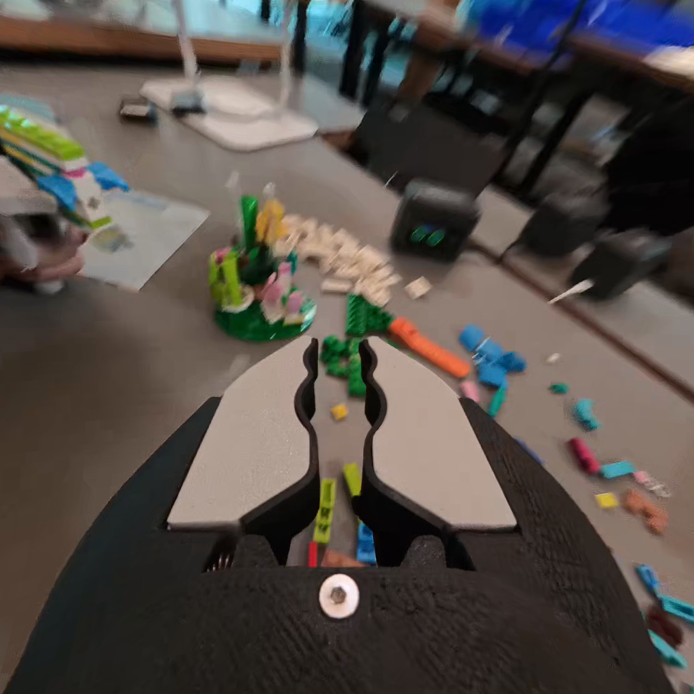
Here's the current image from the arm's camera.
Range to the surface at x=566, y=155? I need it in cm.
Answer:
322.0 cm.
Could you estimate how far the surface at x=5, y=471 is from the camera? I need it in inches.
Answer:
6.6 in.
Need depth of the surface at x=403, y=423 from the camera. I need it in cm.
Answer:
8.6 cm.
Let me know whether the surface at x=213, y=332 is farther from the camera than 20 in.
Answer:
No.
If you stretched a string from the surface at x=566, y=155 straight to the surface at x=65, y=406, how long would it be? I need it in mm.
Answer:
4134 mm.
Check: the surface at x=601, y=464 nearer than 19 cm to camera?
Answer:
No.
